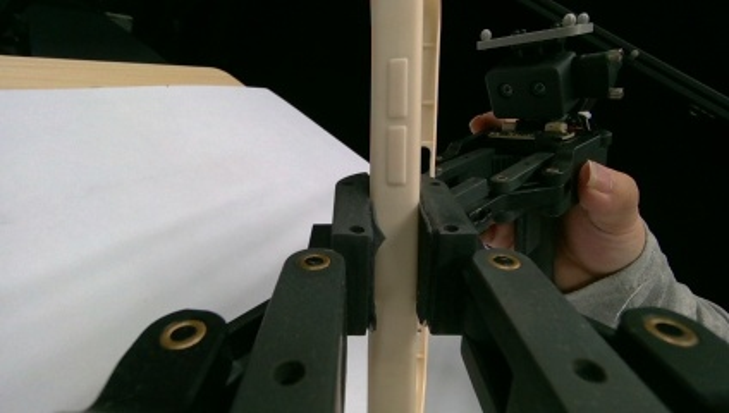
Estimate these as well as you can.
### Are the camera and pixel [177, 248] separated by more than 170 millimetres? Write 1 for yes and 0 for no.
1

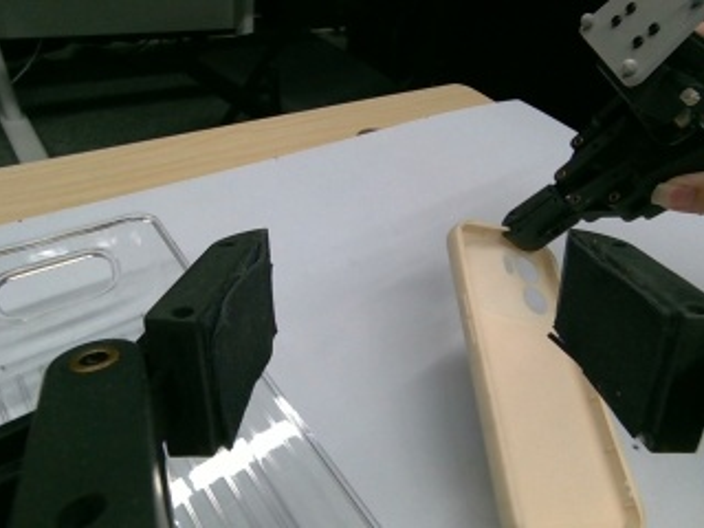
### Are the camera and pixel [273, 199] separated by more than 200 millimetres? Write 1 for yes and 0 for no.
1

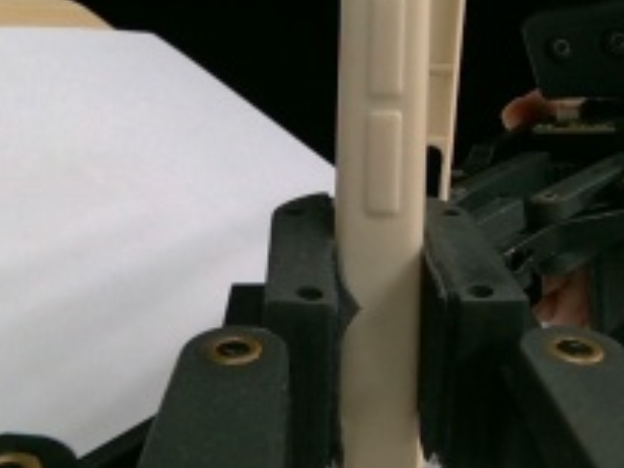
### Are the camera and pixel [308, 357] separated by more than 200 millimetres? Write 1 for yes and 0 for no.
0

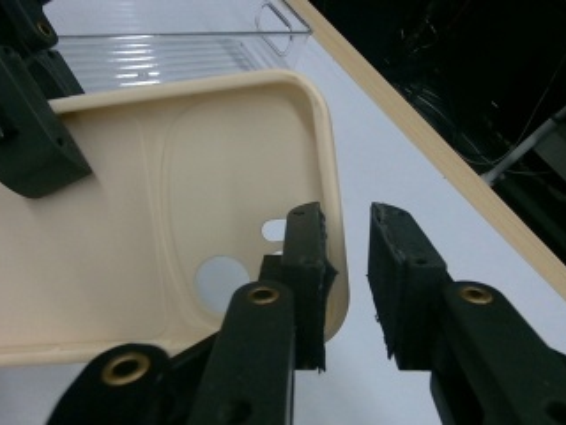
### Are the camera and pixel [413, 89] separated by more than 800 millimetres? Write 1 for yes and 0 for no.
1

